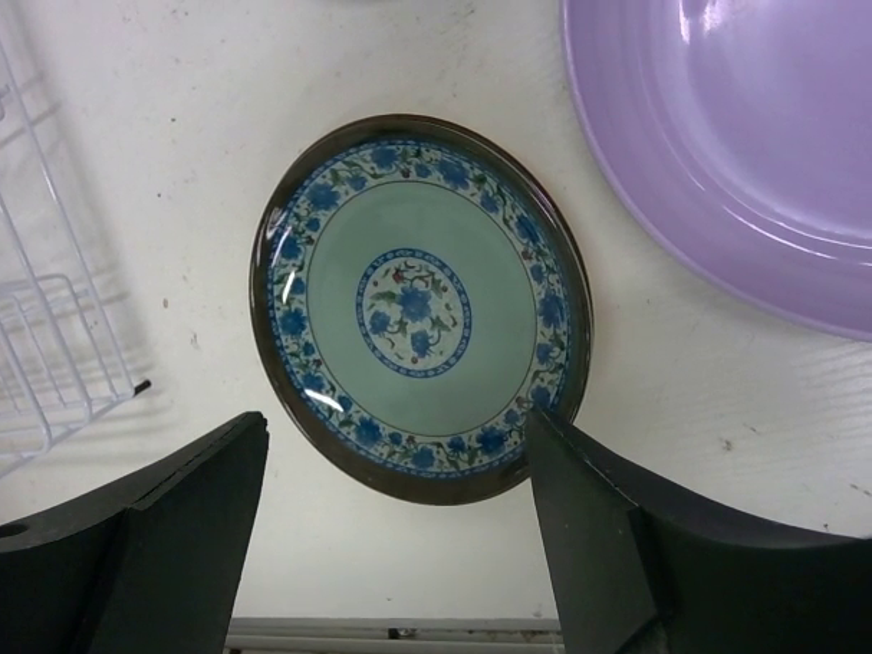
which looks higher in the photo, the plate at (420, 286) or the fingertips the plate at (420, 286)
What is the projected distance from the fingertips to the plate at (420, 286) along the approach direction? ~0.082 m
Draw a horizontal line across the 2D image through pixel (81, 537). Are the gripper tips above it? yes
